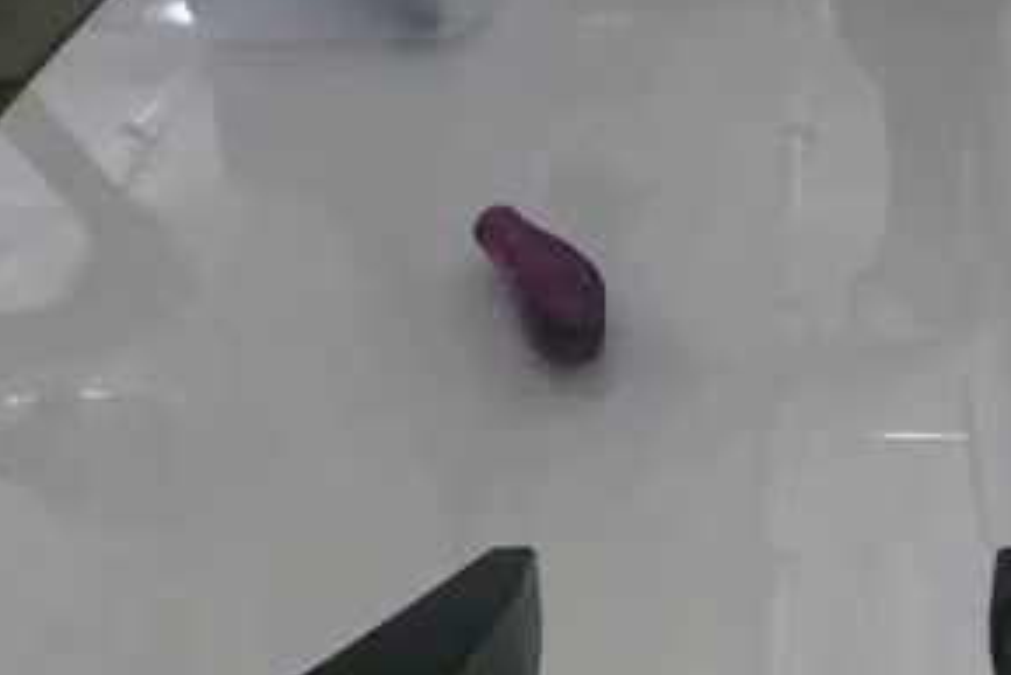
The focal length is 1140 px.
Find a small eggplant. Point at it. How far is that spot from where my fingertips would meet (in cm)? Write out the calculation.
Where the fingertips would meet: pixel (772, 585), depth ≈ 10.9 cm
Small eggplant: pixel (557, 285), depth ≈ 28.3 cm
Ahead = object depth − fingertip depth = 28.3 − 10.9 = 17.4 cm
Right of the fingertips ≈ -3.7 cm
Down from the fingertips ≈ -4.5 cm
Total distance = √(ahead² + right² + down²) = √(17.4² + (-3.7)² + (-4.5)²) = 18.3 cm
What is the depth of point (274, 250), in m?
0.334
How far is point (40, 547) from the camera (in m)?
0.263
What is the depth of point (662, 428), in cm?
27.6
